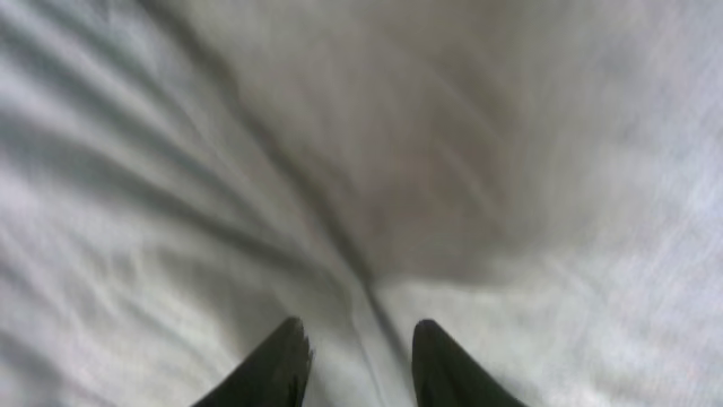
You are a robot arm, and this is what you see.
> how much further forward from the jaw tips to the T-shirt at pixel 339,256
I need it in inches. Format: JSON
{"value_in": 1.1}
